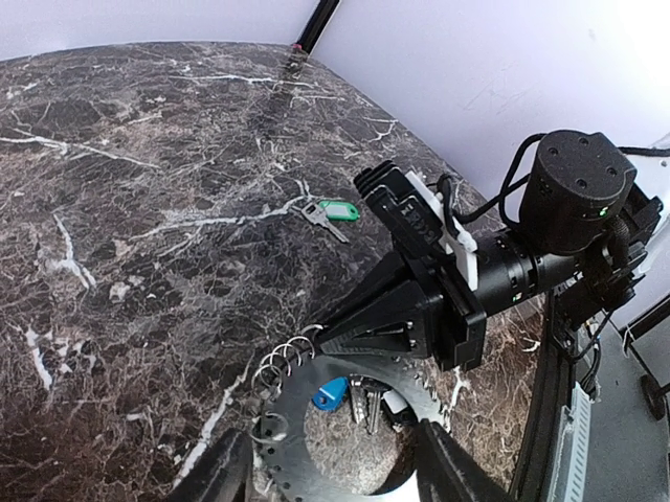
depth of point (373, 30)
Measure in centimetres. 69.5cm
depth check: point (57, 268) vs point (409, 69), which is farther Point (409, 69)
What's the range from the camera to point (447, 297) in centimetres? 20.7cm
